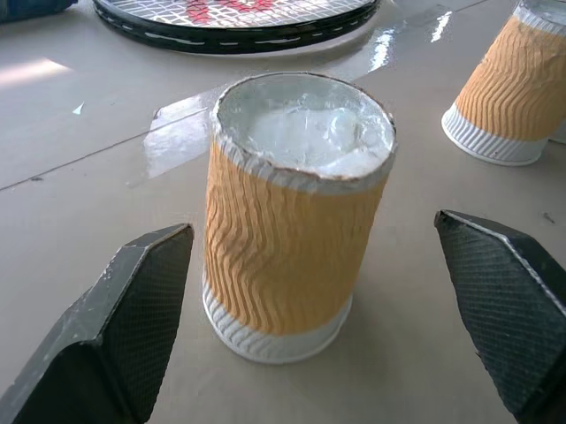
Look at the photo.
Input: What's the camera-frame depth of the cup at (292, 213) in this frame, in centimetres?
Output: Roughly 9.1 centimetres from the viewpoint.
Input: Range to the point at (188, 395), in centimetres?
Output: Roughly 11.0 centimetres.
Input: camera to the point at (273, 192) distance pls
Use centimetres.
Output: Roughly 8.9 centimetres.
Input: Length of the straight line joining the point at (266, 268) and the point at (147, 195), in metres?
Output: It comes to 0.093 metres.
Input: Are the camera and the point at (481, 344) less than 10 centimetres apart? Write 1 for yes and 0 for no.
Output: 1
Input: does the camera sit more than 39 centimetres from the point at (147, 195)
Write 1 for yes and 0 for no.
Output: 0
